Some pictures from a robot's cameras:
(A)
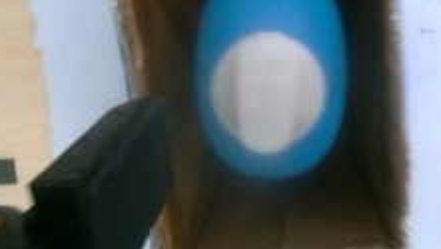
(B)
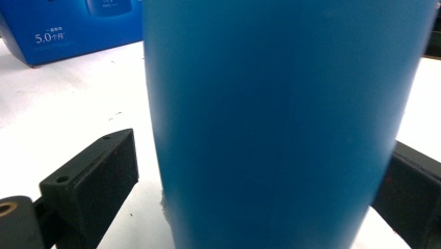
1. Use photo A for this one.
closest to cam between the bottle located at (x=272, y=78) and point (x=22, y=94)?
the bottle located at (x=272, y=78)
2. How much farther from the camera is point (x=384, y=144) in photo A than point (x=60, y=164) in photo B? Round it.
1 inch
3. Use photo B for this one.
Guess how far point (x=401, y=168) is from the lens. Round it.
3 inches
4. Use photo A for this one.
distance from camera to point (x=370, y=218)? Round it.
7 inches
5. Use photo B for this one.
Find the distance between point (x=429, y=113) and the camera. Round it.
8 inches
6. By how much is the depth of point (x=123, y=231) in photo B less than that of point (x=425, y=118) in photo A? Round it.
8 inches
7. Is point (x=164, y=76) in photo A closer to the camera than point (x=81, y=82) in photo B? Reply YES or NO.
YES
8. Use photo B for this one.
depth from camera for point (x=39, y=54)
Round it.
11 inches
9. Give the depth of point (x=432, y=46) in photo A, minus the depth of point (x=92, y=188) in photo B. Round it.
9 inches
